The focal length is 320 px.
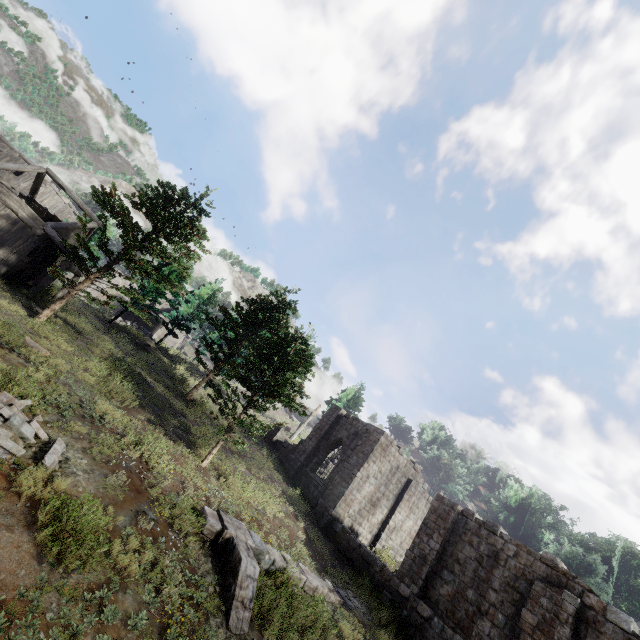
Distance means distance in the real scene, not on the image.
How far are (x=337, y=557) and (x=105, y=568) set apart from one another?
13300 millimetres

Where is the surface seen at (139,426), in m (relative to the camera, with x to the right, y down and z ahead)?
(-7.44, 4.39, 13.20)

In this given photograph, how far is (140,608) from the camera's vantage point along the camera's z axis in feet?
21.1

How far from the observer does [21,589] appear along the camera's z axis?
518 cm

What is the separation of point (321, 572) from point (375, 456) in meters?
7.83

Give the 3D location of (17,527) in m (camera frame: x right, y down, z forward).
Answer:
(-5.65, 3.88, 5.98)

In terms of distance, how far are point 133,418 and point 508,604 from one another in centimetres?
1664

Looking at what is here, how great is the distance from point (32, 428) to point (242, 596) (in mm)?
7023

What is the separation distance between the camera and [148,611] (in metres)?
6.50

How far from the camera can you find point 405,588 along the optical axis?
14484 mm

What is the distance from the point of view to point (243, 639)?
7.82m

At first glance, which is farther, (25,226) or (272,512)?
(25,226)

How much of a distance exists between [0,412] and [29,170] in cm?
2238

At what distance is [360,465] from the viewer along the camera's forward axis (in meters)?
20.2

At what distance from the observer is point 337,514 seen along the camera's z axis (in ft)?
63.2

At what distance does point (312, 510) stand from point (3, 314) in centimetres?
1893

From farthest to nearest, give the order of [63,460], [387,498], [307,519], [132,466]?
[387,498], [307,519], [132,466], [63,460]

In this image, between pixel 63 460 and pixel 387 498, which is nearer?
pixel 63 460

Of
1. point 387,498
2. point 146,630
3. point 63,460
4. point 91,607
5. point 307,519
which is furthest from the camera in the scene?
point 387,498

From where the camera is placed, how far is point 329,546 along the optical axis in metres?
17.0

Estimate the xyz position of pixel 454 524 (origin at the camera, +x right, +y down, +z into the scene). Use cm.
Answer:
(648, 985, 1541)

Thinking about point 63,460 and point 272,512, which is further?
point 272,512

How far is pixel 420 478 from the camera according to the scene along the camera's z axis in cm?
2394
